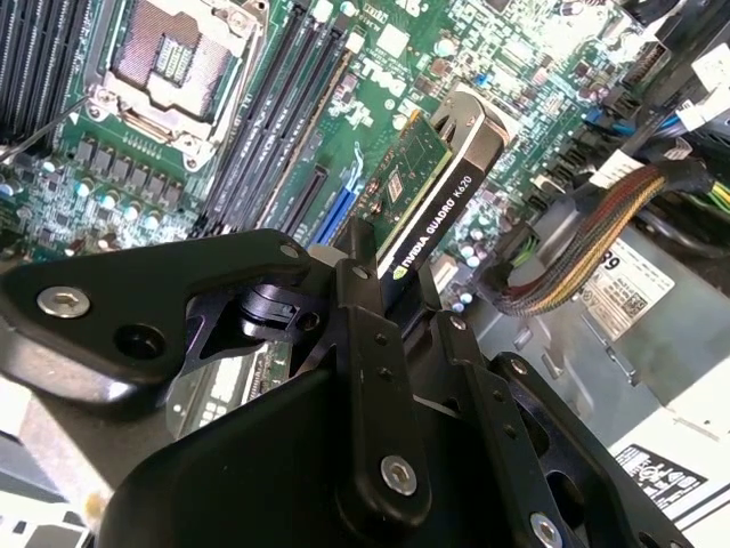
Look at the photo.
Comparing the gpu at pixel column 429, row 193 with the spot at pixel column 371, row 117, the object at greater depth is the spot at pixel column 371, row 117.
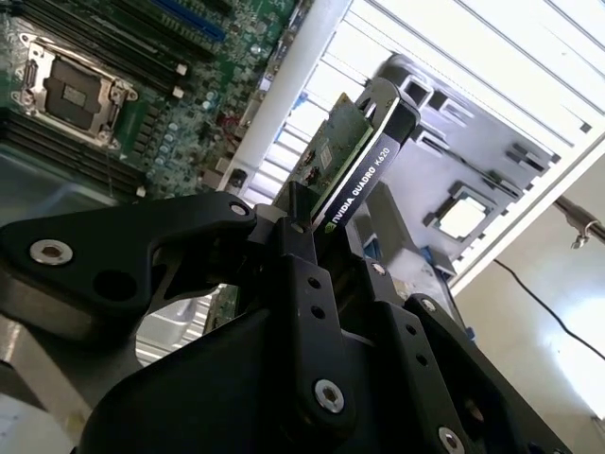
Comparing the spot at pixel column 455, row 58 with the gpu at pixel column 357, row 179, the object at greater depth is the spot at pixel column 455, row 58.
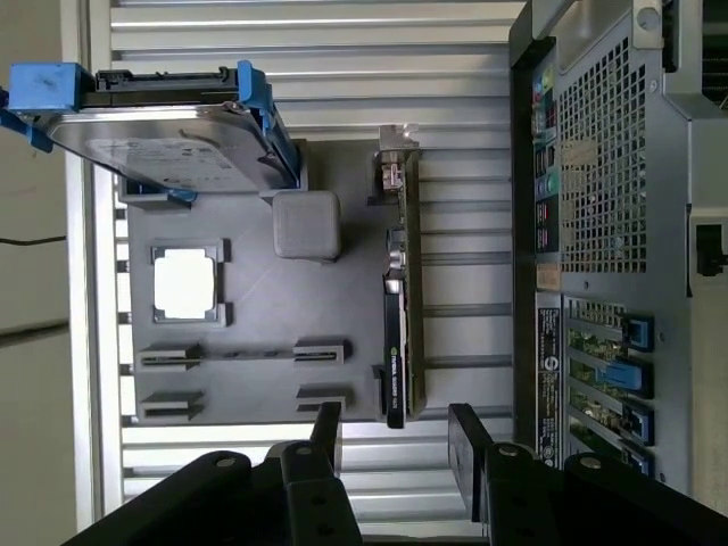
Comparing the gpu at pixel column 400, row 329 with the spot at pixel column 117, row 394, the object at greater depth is the spot at pixel column 117, row 394.
